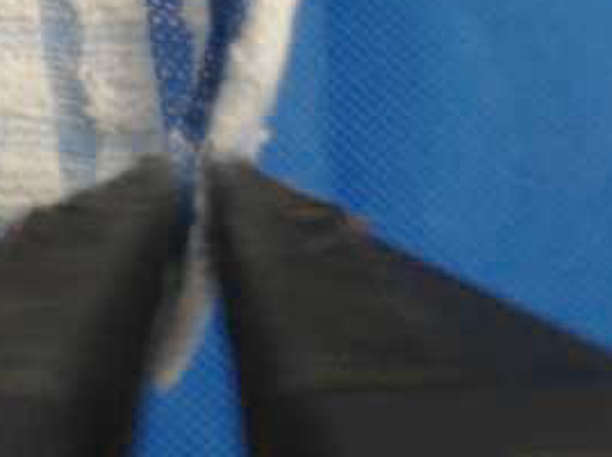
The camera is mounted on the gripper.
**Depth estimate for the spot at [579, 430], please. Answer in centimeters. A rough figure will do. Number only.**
9

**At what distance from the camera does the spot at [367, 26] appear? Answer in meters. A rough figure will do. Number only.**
0.20

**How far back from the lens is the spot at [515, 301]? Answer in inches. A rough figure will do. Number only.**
4

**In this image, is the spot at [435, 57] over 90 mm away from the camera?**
yes

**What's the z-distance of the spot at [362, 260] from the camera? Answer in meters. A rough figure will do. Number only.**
0.12

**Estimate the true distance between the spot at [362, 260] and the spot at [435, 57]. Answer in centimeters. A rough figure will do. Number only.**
8

